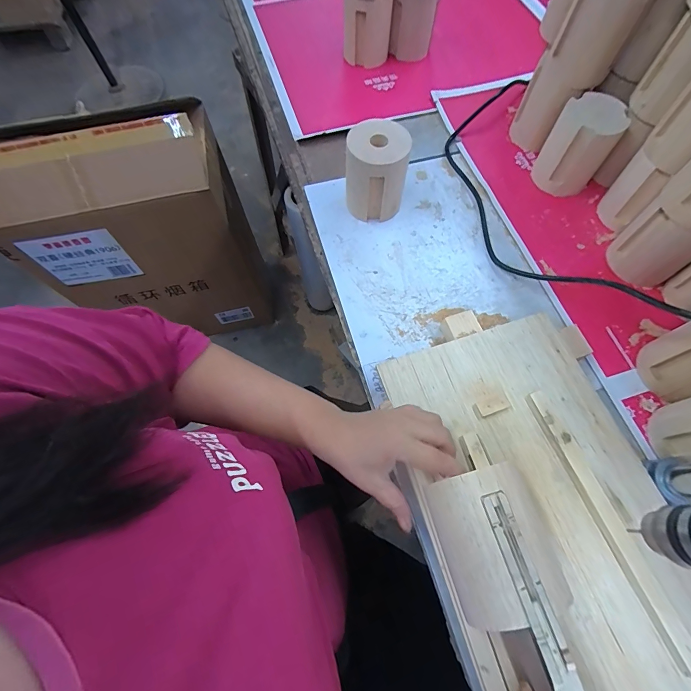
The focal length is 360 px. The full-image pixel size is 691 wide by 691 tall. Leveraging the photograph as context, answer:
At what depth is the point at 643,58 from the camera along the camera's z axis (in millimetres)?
453

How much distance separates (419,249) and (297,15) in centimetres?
65.3

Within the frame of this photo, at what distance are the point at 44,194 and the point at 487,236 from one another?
77.5cm

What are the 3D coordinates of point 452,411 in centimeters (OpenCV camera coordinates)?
(11.2, 6.9, 38.1)

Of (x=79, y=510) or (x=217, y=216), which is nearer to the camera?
(x=79, y=510)

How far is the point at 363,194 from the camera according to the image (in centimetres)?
48.5

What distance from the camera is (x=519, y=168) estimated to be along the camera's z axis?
22.27 inches

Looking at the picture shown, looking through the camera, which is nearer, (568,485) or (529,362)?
(568,485)

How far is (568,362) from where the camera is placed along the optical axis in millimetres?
402

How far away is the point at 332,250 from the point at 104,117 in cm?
51.5

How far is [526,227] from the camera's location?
0.519 m

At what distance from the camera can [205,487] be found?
20.5 centimetres

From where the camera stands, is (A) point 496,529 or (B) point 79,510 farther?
(A) point 496,529

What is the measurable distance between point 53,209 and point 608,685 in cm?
99.7

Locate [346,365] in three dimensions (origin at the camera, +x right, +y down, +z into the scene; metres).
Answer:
(0.002, 0.065, 1.156)

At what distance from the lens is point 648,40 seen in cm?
44.3

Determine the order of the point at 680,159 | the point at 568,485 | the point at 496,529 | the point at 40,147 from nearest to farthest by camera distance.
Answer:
the point at 496,529 < the point at 568,485 < the point at 680,159 < the point at 40,147

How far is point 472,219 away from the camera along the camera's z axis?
52.2 cm

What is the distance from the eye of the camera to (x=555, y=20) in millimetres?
489

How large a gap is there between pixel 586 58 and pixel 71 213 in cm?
85.5

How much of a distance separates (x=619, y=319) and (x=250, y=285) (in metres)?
0.891

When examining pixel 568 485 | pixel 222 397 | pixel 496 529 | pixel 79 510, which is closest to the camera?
pixel 79 510

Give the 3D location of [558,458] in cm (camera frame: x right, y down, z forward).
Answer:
(21.3, 11.3, 36.3)
